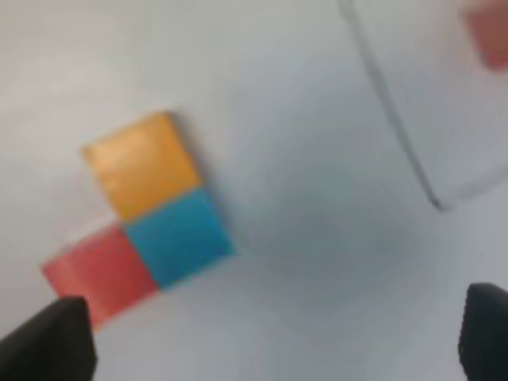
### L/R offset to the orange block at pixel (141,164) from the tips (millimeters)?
55 millimeters to the left

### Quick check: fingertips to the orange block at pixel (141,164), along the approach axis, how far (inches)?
4.3 inches

